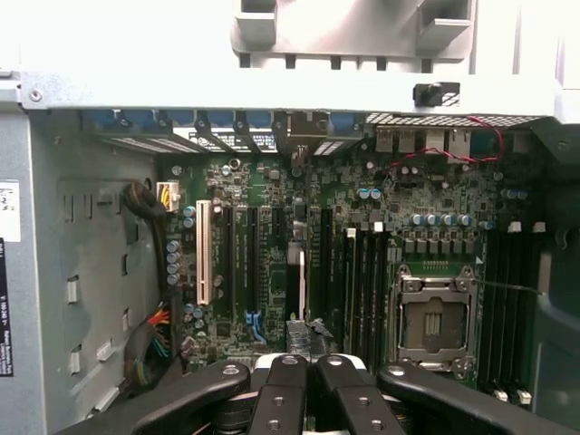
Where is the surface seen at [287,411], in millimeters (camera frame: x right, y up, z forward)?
(0, -44, 82)

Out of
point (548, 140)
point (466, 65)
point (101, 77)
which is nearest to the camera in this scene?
point (101, 77)

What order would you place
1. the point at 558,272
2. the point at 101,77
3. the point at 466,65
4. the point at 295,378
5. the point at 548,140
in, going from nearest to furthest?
the point at 295,378, the point at 101,77, the point at 548,140, the point at 558,272, the point at 466,65

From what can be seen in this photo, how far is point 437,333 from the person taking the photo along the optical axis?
0.310 metres

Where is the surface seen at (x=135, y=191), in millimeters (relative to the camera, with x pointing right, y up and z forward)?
(-103, 20, 238)

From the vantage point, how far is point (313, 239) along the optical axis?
0.304 metres

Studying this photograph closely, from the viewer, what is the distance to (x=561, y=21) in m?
0.312

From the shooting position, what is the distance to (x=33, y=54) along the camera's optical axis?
301mm

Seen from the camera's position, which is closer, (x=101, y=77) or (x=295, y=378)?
(x=295, y=378)

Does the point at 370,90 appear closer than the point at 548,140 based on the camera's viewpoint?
Yes

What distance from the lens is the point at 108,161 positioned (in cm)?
21.9

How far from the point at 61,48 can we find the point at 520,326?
467 mm

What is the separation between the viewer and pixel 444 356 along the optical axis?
31.0cm

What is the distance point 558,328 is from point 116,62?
43.1 cm

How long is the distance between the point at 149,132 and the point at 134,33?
171mm

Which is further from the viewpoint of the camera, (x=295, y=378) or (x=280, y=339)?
(x=280, y=339)

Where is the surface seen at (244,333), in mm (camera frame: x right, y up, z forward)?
(-39, -97, 310)

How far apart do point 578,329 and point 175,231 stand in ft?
1.073

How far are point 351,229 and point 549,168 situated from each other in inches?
6.85

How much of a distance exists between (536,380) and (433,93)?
29.7cm

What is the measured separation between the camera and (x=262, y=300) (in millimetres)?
308

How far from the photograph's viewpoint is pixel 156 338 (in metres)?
0.266

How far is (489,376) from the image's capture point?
1.030 ft
